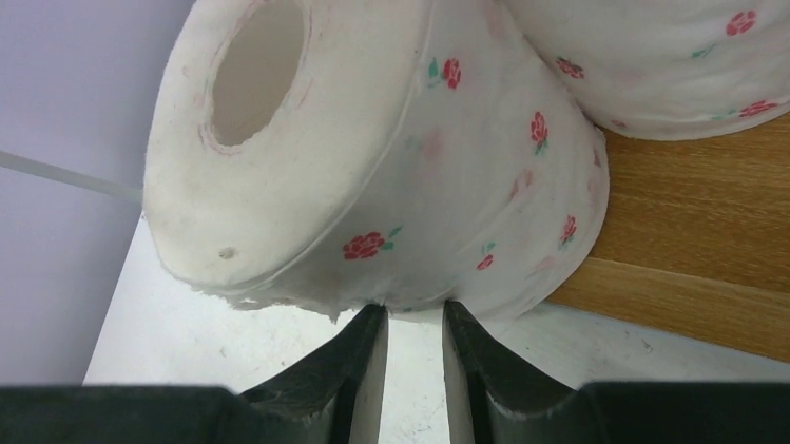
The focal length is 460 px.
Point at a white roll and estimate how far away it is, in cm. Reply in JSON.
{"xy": [376, 171], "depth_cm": 8.7}
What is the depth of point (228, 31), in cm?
11.8
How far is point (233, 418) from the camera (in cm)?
3.7
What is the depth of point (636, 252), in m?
0.159
